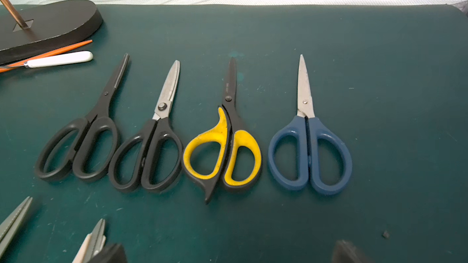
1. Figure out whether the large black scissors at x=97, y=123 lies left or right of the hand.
left
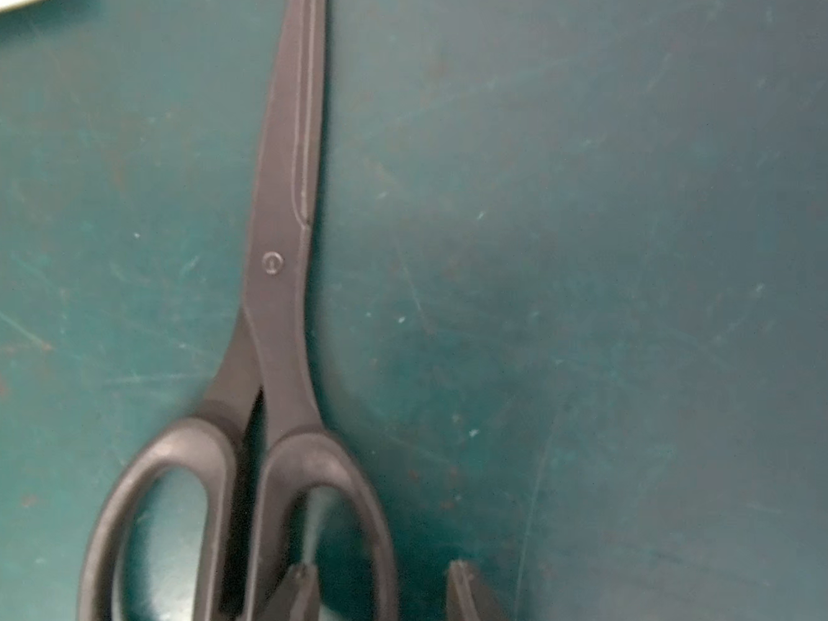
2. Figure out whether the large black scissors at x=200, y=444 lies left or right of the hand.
left
